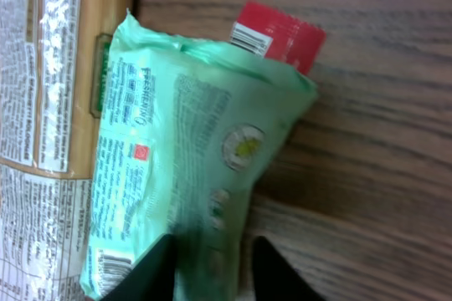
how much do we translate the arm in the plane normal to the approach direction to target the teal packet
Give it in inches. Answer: 0.2 inches left, 1.8 inches up
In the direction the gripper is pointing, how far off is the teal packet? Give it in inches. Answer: About 0.6 inches
